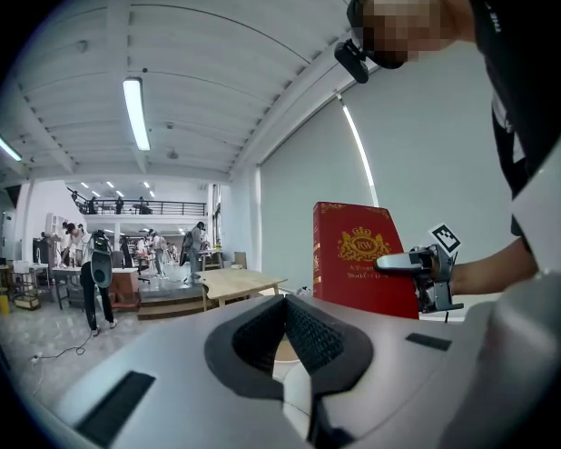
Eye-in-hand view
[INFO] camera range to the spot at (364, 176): 0.96 metres.
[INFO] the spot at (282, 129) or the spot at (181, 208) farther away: The spot at (181, 208).
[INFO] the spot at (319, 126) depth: 1.29 metres.
